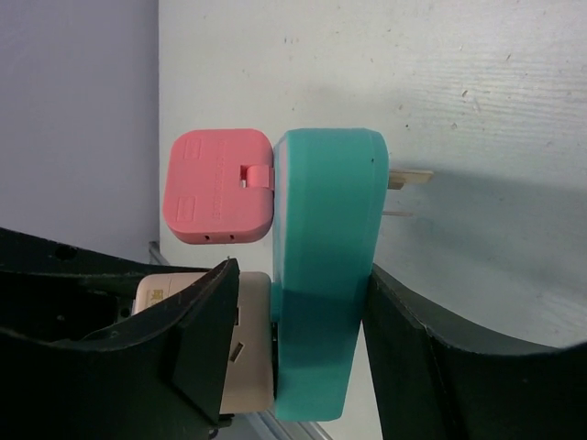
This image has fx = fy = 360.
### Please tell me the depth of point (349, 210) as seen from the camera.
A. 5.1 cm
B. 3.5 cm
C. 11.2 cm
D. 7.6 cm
C

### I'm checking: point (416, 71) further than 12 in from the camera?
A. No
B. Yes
A

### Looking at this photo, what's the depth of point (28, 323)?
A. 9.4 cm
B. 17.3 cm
B

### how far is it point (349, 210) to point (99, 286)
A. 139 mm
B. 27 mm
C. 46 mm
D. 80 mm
A

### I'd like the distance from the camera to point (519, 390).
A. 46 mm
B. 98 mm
A

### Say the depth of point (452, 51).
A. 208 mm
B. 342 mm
A

